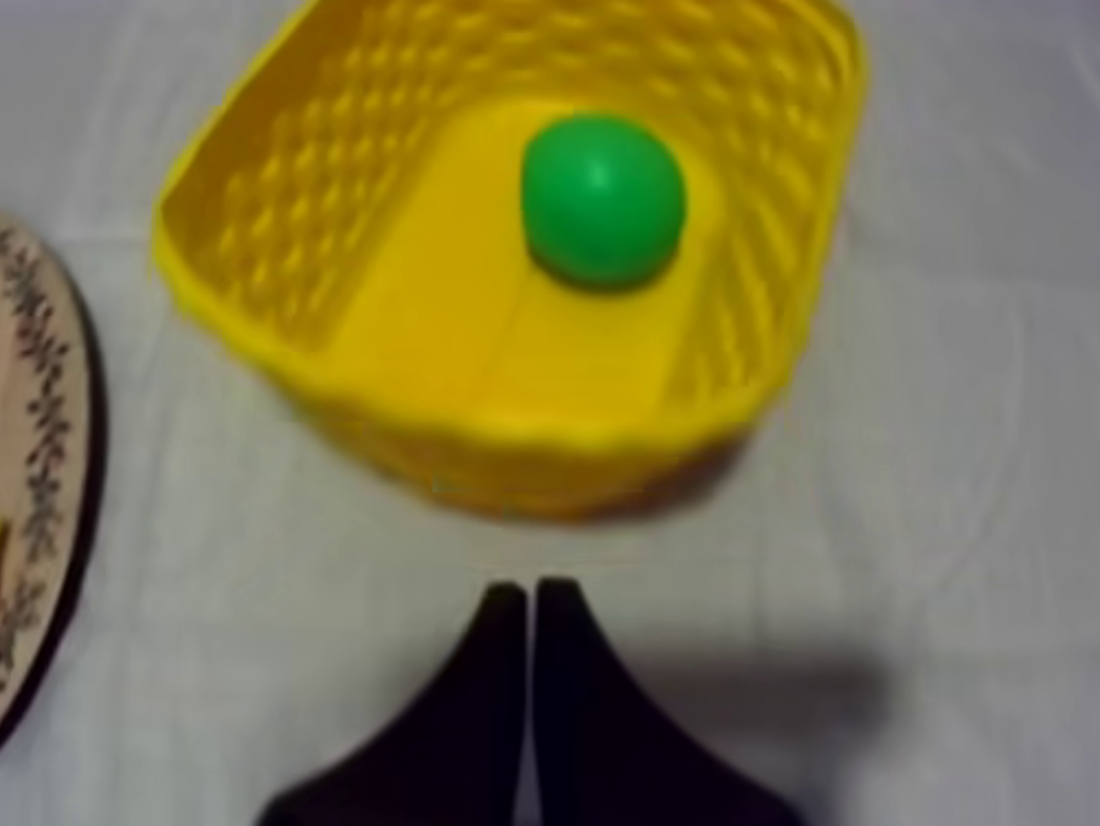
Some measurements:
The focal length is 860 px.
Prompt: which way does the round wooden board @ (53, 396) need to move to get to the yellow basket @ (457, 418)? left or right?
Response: right

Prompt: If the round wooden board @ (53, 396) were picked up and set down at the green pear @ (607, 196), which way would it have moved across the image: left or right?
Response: right

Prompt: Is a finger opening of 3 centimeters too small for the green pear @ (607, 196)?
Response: yes

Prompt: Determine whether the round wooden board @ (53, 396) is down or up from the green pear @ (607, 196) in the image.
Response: down

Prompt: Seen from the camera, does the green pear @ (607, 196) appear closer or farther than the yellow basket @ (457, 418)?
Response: farther

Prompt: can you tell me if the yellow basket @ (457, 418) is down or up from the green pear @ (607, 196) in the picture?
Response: down

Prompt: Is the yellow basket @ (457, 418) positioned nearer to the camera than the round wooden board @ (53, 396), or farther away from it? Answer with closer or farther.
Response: closer

